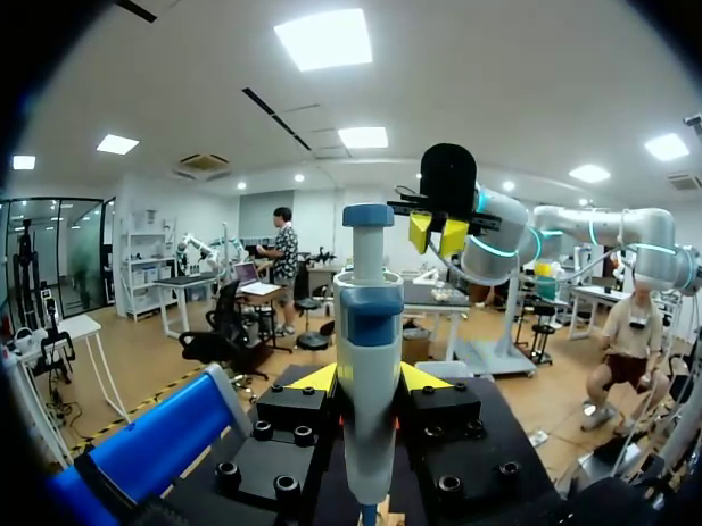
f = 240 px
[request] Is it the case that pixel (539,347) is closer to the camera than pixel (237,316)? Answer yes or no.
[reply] No.
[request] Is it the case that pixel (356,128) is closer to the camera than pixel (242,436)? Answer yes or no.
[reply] No.
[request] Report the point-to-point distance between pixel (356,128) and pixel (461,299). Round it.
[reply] The segment joining pixel (356,128) and pixel (461,299) has a length of 7 feet.
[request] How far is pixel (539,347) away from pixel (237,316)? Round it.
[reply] Between pixel (539,347) and pixel (237,316), the distance is 11 feet.
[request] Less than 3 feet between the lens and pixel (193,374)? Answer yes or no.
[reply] No.
